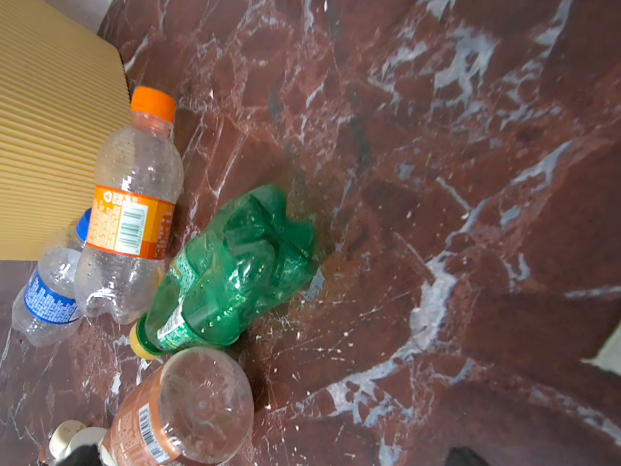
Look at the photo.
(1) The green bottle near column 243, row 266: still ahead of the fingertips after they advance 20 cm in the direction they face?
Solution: no
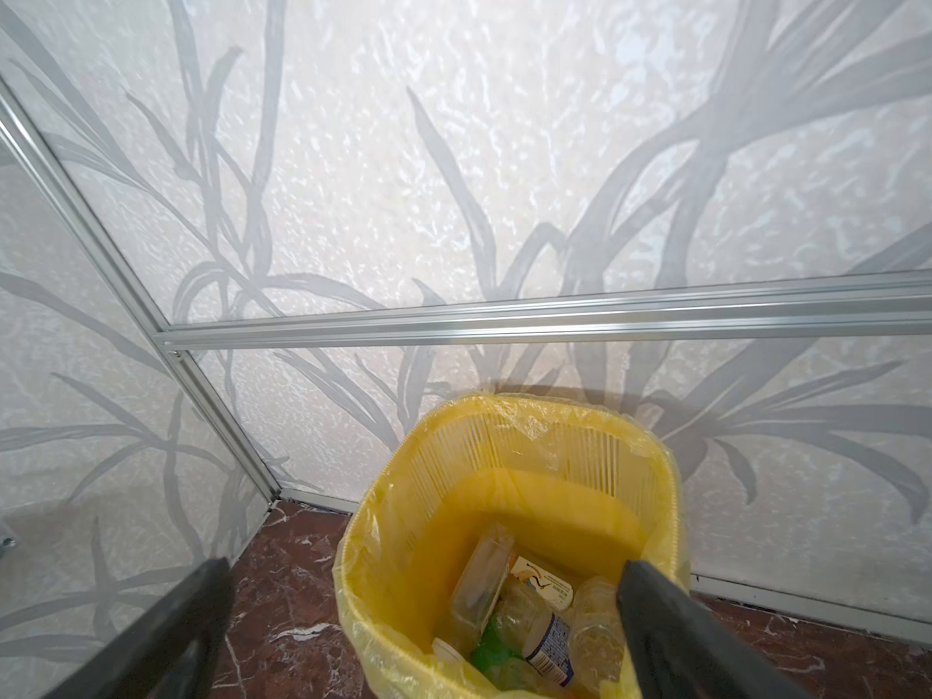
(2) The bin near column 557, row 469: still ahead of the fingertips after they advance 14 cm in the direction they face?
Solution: yes
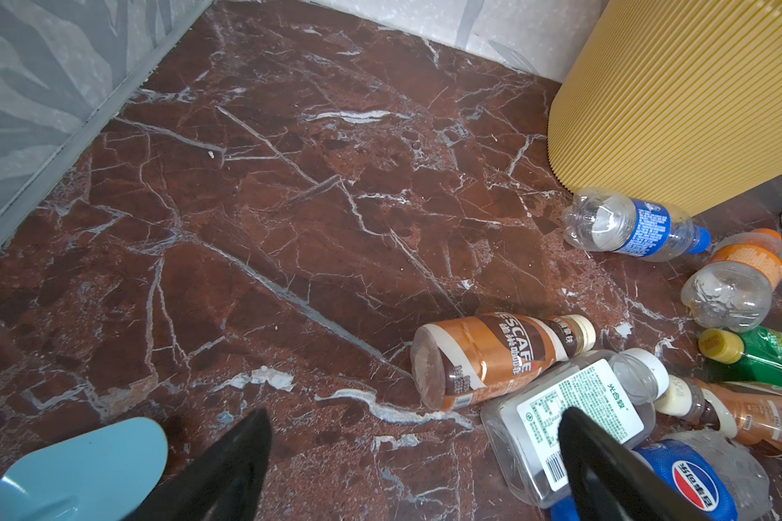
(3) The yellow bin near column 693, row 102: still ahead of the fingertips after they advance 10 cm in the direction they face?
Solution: yes
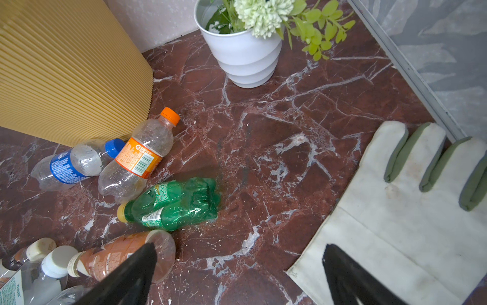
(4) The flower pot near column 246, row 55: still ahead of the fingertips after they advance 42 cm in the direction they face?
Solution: no
